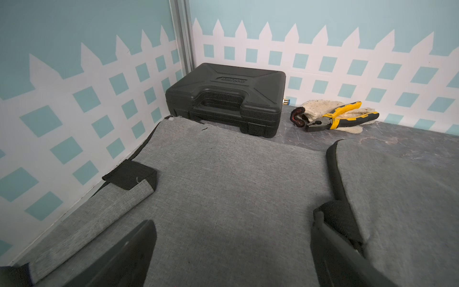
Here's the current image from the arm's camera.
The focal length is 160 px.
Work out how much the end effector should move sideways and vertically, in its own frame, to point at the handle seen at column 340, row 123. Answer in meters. Right 0.22 m, down 0.03 m
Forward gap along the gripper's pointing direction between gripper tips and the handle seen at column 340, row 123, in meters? About 0.25 m
